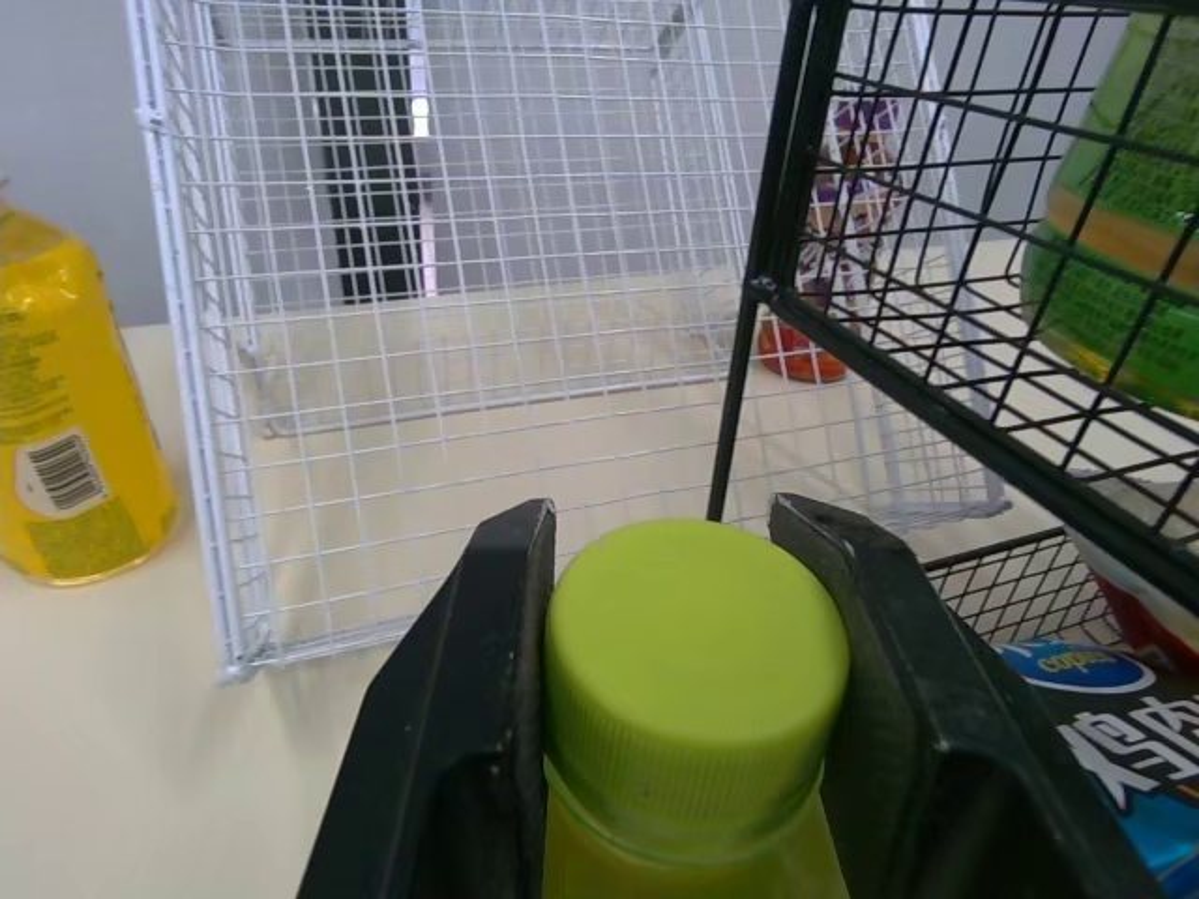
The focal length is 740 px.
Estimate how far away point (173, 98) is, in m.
0.211
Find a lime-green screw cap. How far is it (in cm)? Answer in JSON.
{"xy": [692, 675], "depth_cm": 6.7}
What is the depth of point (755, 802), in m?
0.067
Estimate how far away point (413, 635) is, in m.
0.068
